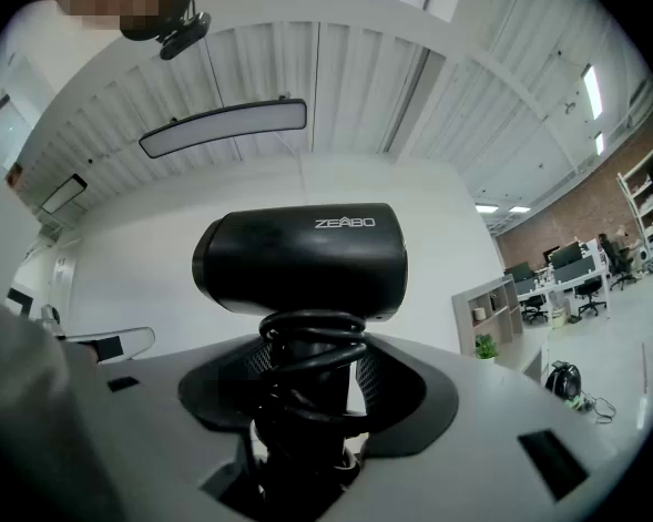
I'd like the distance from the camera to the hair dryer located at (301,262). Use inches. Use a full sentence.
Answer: The camera sees the hair dryer located at (301,262) at a depth of 3 in.
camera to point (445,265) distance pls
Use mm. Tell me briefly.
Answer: Looking through the camera, point (445,265) is about 1228 mm away.
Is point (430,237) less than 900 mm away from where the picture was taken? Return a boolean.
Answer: False
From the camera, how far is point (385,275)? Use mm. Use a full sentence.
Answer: In this image, the depth of point (385,275) is roughly 81 mm.
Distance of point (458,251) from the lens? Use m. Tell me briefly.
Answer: From the lens, point (458,251) is about 1.29 m away.
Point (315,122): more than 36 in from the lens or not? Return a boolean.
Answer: True
